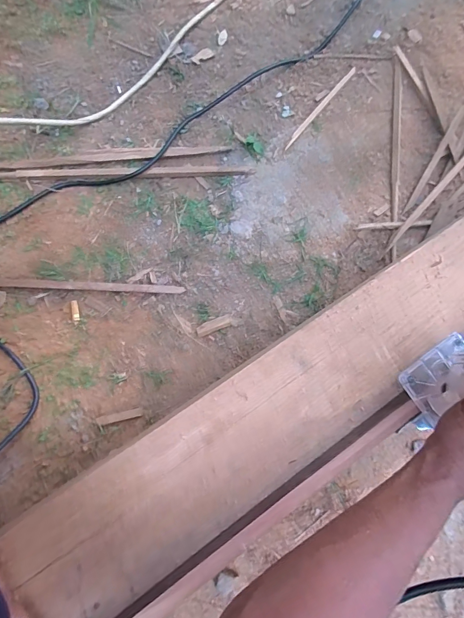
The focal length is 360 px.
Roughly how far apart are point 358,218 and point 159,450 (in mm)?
430

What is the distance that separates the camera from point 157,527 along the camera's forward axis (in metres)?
0.389

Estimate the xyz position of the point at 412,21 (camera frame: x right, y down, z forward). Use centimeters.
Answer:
(32.1, -51.0, 62.3)

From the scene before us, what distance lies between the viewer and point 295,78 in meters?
0.600

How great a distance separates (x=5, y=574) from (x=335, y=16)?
3.008 feet

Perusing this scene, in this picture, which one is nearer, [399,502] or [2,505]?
[399,502]

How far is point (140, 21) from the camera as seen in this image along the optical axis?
608 millimetres

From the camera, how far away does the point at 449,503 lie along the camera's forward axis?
28.5cm

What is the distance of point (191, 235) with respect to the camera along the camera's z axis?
54.0cm

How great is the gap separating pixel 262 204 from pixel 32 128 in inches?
14.95

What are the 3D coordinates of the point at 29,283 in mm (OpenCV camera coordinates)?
(-286, -36, 511)

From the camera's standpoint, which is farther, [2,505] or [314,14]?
[314,14]

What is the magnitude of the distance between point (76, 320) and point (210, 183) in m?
0.287

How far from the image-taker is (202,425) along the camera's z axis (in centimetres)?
40.8

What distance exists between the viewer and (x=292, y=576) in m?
0.277

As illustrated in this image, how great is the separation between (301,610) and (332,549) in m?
0.045

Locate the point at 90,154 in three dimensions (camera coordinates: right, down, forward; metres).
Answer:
(-0.219, -0.240, 0.553)

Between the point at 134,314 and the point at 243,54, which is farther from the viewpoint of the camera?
the point at 243,54

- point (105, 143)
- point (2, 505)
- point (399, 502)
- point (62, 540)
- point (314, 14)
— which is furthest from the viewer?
point (314, 14)

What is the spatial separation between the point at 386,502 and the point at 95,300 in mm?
425

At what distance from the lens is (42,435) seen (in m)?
0.481

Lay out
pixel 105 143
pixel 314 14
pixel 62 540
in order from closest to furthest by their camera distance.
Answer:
pixel 62 540
pixel 105 143
pixel 314 14

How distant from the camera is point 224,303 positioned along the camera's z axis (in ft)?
1.729
